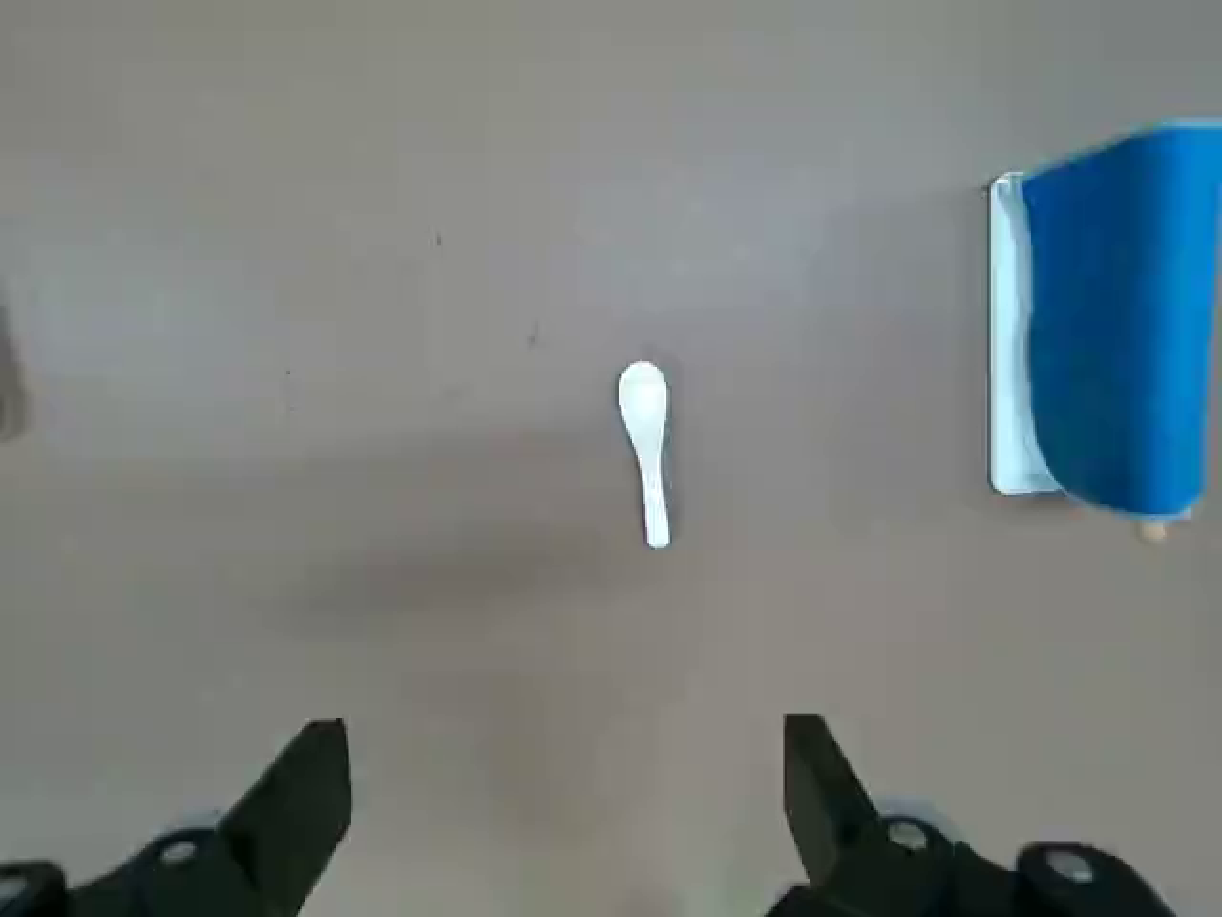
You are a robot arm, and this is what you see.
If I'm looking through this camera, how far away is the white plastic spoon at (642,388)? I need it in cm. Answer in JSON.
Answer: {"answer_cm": 55.9}
